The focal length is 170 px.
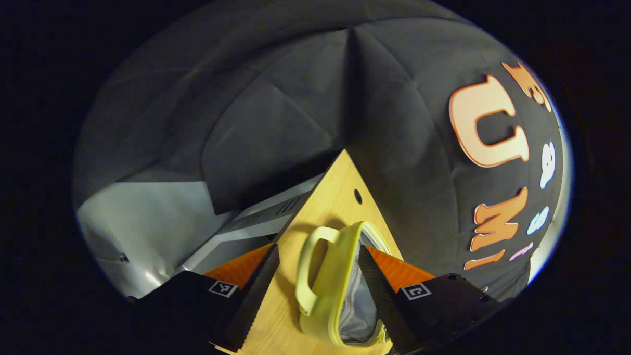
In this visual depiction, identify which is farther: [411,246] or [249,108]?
[411,246]

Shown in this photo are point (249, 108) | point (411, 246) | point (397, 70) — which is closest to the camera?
point (397, 70)

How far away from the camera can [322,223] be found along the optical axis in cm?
32.6

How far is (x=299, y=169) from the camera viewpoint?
736mm

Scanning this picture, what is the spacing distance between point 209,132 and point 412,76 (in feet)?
2.365

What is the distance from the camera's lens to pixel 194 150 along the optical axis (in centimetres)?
55.0

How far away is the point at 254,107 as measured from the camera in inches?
19.33

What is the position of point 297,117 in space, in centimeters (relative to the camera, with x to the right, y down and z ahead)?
(-6.5, -24.0, 55.3)

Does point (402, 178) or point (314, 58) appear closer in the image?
point (314, 58)

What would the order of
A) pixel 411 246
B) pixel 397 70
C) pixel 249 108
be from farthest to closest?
pixel 411 246 → pixel 249 108 → pixel 397 70

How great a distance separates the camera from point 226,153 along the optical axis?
601mm

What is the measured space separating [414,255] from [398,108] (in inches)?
32.57

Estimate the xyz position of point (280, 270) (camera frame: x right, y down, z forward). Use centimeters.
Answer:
(-4.9, 14.5, 19.3)

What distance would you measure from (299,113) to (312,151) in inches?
7.49

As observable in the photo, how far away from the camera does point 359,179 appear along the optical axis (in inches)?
25.13

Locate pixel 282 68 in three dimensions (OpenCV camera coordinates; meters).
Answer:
(-0.104, -0.378, 0.399)

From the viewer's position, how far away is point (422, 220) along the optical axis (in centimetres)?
58.0

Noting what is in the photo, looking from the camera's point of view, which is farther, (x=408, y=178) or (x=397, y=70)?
(x=408, y=178)

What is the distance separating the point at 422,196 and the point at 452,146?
9.81 inches

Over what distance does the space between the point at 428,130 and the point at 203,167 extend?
2.899ft

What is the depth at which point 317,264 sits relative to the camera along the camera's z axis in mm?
240

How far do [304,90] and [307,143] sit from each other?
0.238m

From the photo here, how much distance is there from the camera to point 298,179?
787 millimetres
